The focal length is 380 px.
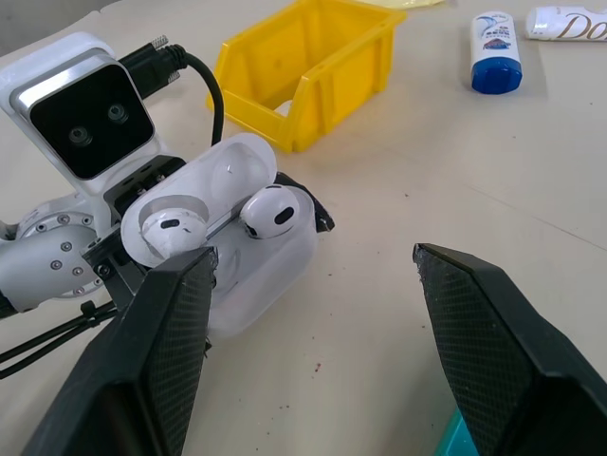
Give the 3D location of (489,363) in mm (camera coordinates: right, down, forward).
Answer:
(34, 24, 66)

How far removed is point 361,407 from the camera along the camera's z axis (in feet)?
0.73

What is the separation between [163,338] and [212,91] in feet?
0.58

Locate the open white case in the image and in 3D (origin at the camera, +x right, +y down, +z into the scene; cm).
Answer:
(232, 228), at (-2.2, 0.0, 12.8)

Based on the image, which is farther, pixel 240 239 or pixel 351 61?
pixel 351 61

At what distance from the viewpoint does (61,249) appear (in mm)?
213

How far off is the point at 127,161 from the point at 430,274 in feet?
0.46

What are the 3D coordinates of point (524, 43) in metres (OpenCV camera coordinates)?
(0.269, -0.219, 0.444)

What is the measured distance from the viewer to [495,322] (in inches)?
2.53

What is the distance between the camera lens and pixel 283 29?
39.9 centimetres

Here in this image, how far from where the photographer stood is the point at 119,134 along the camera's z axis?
6.28 inches

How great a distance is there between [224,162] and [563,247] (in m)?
0.26

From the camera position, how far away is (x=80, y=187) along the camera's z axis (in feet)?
0.54

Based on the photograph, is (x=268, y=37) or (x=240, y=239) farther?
(x=268, y=37)

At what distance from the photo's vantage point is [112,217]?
0.584ft

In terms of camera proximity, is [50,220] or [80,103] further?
[50,220]

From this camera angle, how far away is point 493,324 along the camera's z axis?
65mm

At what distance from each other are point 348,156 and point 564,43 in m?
0.31
